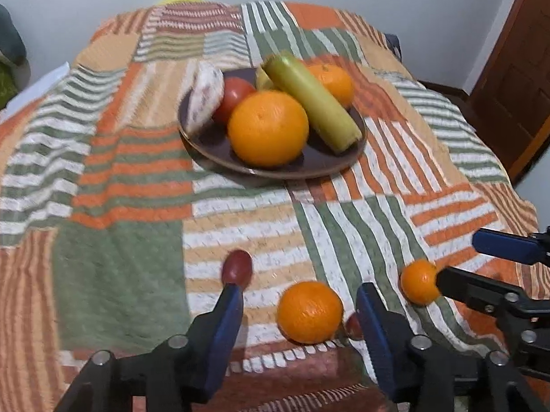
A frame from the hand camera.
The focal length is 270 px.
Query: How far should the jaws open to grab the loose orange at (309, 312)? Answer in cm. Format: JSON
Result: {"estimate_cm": 3.7}
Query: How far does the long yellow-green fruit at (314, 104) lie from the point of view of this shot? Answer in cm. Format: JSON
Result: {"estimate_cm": 22.5}
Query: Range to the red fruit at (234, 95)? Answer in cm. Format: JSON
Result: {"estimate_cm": 22.2}
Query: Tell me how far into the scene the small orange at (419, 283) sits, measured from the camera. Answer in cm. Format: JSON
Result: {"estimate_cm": 17.2}
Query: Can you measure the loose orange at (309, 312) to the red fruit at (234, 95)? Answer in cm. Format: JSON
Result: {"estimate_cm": 19.2}
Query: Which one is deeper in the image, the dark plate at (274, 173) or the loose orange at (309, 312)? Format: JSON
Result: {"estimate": "dark plate"}
